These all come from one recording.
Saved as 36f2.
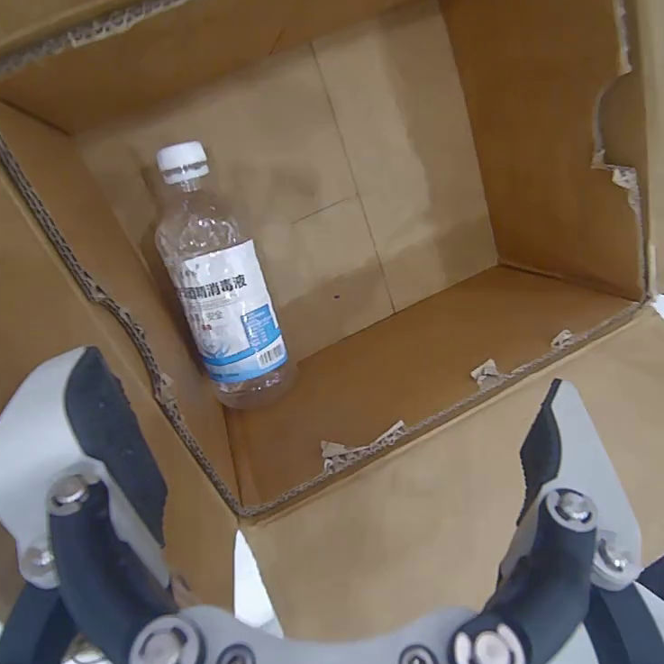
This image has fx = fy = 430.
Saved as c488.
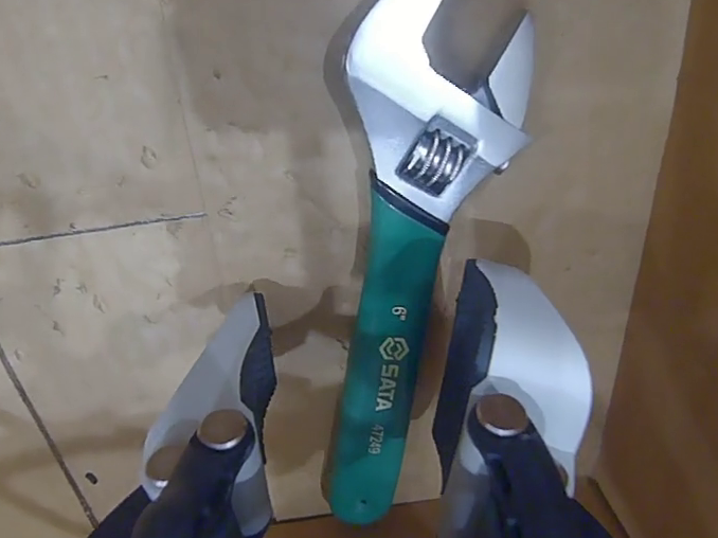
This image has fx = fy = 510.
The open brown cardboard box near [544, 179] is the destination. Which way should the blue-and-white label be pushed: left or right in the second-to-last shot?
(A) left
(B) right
B

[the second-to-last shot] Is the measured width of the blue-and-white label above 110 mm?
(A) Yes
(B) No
B

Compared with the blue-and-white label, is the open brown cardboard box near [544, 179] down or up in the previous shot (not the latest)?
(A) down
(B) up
B

